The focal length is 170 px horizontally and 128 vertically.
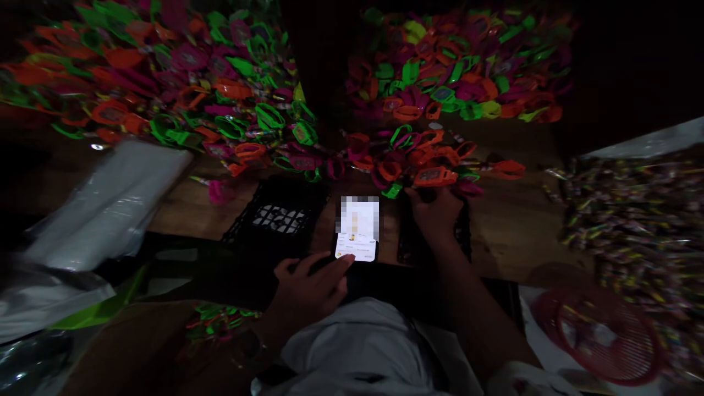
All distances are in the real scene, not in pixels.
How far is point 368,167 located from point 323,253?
21.3 cm

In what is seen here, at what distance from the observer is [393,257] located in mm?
294

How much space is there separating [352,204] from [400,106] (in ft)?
1.025

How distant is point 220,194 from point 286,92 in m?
0.280

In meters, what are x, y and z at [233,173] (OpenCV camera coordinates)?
(-0.193, -0.057, 0.297)

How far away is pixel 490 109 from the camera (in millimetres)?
385

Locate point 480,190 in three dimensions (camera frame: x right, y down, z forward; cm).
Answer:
(25.0, -2.1, 32.1)

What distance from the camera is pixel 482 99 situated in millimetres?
389

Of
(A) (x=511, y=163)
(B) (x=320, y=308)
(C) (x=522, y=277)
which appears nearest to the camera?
(B) (x=320, y=308)

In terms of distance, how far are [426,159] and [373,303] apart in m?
0.359

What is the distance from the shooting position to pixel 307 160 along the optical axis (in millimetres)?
297

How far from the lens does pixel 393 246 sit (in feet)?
0.988

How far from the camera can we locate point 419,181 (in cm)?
25.6

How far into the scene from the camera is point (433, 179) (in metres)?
0.244

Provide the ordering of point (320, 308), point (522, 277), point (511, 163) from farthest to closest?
1. point (511, 163)
2. point (522, 277)
3. point (320, 308)

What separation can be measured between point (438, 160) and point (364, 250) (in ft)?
0.915

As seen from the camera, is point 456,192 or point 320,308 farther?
point 456,192

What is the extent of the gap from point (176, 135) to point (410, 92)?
0.475 metres

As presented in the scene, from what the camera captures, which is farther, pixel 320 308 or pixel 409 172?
pixel 409 172

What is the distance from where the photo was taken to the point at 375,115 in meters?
0.382

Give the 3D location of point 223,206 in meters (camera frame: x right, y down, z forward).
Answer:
(-0.227, 0.019, 0.320)

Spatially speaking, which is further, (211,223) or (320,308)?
(211,223)

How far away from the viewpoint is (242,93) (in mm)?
313
